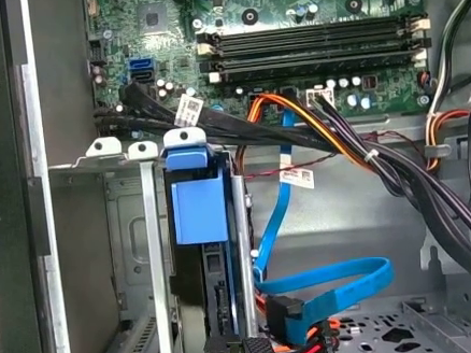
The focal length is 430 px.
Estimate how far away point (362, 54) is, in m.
0.301
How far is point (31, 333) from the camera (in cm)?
16.8
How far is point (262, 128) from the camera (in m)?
0.251
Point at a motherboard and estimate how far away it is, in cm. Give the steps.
Position in the image: (222, 16)
Endpoints: (87, 23), (428, 23)
Size in the image = 428 − 87 = 341 px
Real size ≈ 24.3 cm
Depth = focal length × real size ÷ size in the image = 430 × 24.3 ÷ 341 = 30.6 cm
